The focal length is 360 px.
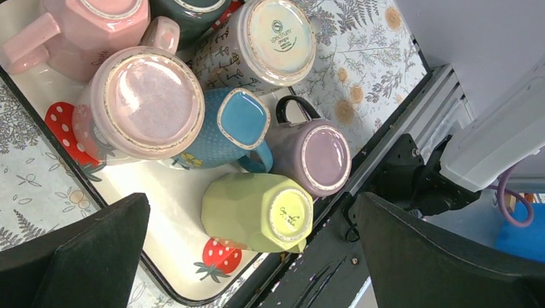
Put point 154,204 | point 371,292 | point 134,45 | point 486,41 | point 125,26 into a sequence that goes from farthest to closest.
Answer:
point 486,41
point 371,292
point 154,204
point 134,45
point 125,26

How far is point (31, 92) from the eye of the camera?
0.306m

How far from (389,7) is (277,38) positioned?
0.381m

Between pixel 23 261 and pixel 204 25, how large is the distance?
29.2 cm

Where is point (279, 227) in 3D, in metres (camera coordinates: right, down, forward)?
(0.006, 0.064, 0.317)

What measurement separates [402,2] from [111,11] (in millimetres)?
591

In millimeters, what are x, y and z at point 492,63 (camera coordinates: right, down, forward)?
(407, -168, 671)

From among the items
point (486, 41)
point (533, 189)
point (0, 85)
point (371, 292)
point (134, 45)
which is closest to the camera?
point (134, 45)

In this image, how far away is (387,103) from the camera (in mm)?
598

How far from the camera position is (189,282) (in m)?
0.380

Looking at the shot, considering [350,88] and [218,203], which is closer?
[218,203]

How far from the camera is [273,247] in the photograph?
1.062 ft

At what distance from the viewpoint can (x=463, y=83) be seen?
2.399ft

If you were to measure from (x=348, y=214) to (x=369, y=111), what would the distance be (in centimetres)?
17.0

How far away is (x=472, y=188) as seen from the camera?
0.425 meters

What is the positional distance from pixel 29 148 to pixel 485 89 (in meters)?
0.763

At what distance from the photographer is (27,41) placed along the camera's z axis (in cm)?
25.2

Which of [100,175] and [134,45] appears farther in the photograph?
[100,175]

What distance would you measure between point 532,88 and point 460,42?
423 millimetres

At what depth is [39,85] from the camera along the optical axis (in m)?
0.312

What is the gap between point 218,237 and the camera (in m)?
0.376

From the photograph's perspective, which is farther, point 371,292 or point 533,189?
point 533,189

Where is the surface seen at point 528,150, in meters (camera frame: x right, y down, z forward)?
(0.248, -0.003, 0.352)
